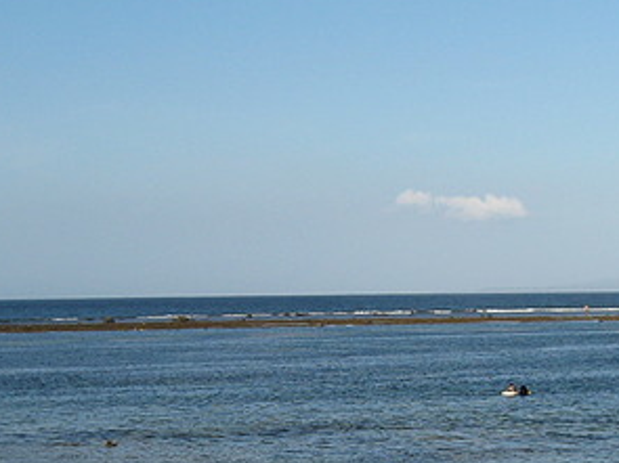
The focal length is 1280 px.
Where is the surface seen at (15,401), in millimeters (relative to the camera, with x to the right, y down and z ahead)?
(-10519, 6092, 45361)

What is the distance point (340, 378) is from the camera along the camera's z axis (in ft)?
181

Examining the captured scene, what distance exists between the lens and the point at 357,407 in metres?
41.8

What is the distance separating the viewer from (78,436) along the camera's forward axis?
111 feet

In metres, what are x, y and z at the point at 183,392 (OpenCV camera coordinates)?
(-4.80, 6.17, 48.35)

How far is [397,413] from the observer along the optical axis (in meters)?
39.5

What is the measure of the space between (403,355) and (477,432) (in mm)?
39104

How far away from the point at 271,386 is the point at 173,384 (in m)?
4.49

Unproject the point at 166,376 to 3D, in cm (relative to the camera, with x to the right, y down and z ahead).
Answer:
(-649, 659, 5768)

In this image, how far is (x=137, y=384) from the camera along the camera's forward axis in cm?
5267

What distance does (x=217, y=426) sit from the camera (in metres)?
36.1

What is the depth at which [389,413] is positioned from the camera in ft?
130

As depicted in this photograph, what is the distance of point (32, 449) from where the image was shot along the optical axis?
31.3 metres

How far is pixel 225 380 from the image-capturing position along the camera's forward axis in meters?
54.8
